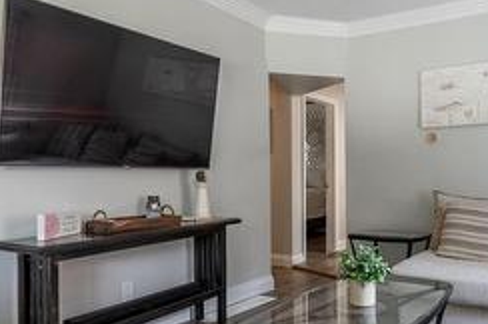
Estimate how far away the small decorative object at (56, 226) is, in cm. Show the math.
Edge pixels: (36, 226), (81, 226)
True size ≈ 22.8 cm
Size in pixels = 81 − 36 = 45 px
Focal length ≈ 470 px
Distance = focal length × true size / size in pixels = 470 × 22.8 / 45 = 238.1 cm
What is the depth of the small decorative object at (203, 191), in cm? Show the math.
Edge pixels: (202, 170), (202, 219)
True size ≈ 34.2 cm
Size in pixels = 219 − 170 = 49 px
Distance = focal length × true size / size in pixels = 470 × 34.2 / 49 = 328.0 cm
